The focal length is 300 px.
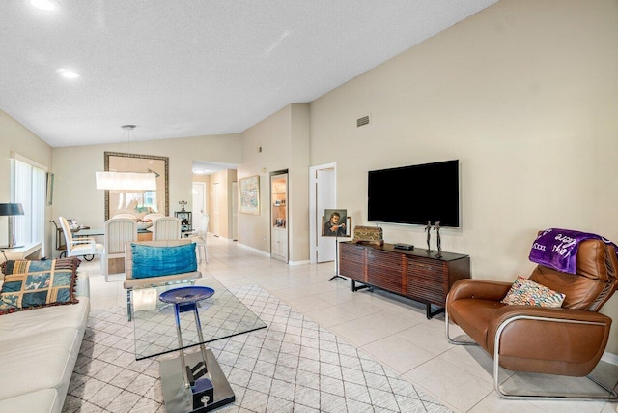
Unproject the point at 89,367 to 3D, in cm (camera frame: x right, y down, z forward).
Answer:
(-174, 127, 240)

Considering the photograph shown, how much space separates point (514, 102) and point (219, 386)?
369cm

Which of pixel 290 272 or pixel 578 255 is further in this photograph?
pixel 290 272

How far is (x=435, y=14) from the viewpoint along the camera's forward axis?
10.9 feet

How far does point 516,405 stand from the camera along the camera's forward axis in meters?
1.98

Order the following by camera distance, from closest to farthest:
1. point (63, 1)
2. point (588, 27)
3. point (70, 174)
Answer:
point (63, 1) → point (588, 27) → point (70, 174)

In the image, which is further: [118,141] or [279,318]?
[118,141]

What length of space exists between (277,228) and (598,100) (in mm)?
5442

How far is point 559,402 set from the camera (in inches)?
79.3

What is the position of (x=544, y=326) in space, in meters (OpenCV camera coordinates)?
(1.57, 0.80, 2.02)

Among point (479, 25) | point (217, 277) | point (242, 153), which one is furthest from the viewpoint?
point (242, 153)

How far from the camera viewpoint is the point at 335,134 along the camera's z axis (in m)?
5.61

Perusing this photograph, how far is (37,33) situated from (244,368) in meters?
3.15

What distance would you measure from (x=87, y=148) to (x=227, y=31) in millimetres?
5714

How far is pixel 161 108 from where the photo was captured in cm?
498

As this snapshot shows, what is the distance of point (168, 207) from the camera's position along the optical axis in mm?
7578

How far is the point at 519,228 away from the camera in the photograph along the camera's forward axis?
3053 millimetres

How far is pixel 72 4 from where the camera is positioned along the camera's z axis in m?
2.16

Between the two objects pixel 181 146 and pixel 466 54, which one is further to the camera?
pixel 181 146

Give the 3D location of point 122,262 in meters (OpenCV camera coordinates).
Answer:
(-3.37, 1.01, 5.47)

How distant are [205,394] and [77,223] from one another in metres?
6.60

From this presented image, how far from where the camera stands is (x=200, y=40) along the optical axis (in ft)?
9.93

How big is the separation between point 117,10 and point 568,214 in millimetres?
4122
